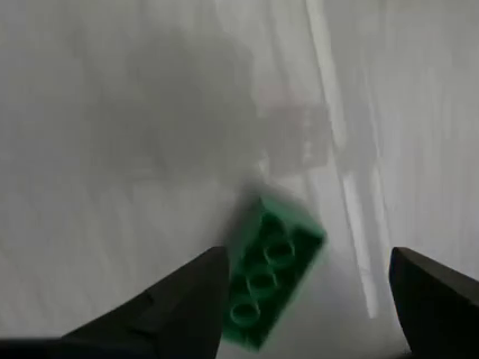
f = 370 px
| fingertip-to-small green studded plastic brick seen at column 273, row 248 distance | 5.4 cm |
